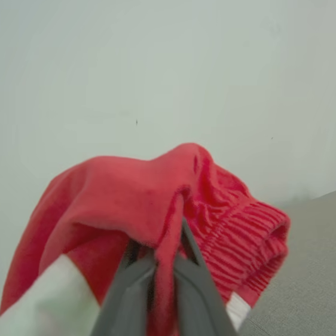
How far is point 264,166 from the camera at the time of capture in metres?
1.024

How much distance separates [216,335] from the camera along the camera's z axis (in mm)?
59

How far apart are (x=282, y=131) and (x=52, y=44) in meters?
0.807

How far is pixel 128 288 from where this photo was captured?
7.0cm

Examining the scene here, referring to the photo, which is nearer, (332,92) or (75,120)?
(75,120)

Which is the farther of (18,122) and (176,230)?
(18,122)

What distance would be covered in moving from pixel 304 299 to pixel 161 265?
1.803 feet

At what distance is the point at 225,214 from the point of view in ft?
0.387

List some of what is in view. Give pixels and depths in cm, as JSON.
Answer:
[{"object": "clothing", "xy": [124, 198], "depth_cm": 9.6}]

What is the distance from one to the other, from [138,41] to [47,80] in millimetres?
192

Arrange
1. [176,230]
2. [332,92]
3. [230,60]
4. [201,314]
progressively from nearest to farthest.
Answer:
[201,314] → [176,230] → [230,60] → [332,92]

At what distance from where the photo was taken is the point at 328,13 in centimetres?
98.6

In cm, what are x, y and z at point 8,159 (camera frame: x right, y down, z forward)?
(-25.9, -1.4, 46.5)

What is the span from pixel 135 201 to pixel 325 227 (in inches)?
32.39

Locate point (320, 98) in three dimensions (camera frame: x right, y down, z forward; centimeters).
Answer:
(57.0, -25.7, 114.3)

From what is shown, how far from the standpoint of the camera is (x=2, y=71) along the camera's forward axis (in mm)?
429

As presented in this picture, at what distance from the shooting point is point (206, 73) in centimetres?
71.1

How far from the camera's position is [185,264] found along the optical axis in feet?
0.264
